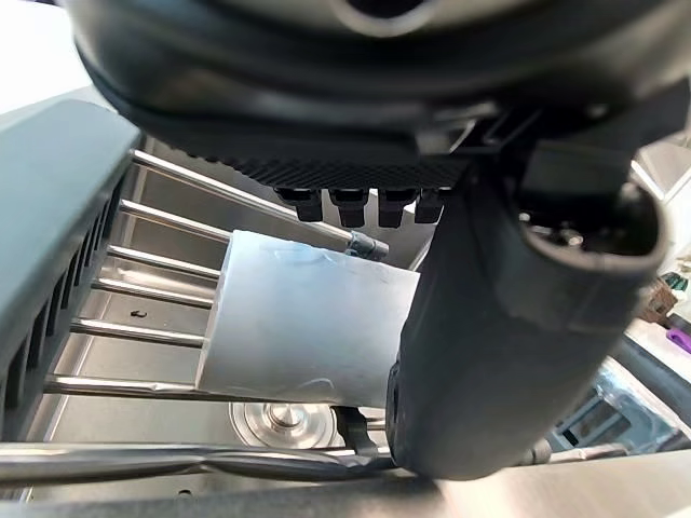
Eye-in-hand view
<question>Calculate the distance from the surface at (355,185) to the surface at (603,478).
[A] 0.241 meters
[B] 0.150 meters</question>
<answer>B</answer>
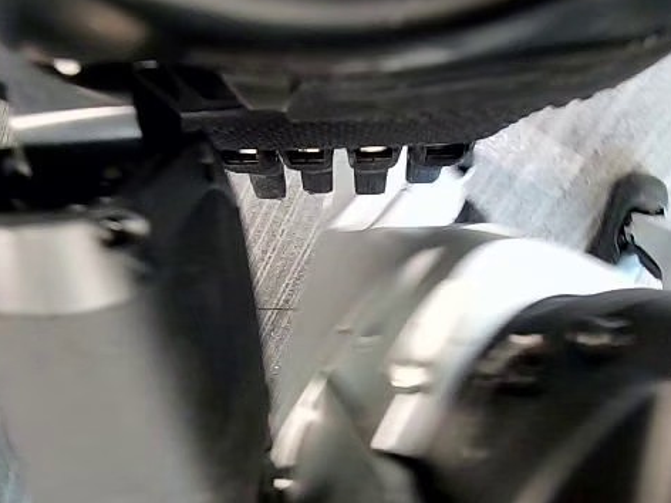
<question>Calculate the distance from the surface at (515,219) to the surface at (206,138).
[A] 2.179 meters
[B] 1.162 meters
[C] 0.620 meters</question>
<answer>C</answer>
